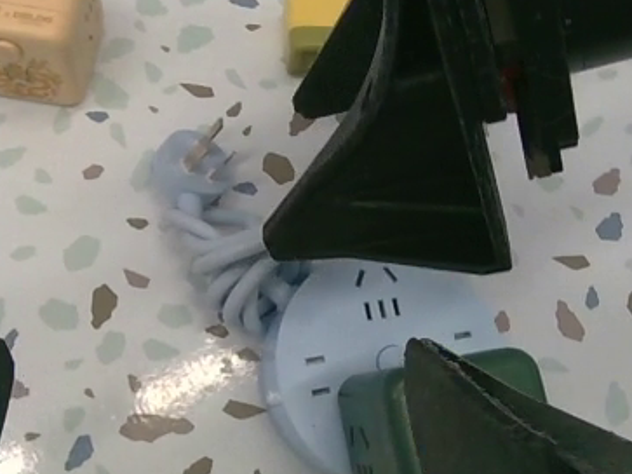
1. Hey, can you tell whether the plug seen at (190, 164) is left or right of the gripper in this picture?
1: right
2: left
2: left
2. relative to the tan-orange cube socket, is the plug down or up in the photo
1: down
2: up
1: down
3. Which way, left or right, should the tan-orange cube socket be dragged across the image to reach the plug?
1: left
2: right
2: right
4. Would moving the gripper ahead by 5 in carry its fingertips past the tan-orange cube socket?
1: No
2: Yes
1: No
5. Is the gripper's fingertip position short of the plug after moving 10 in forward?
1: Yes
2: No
2: No
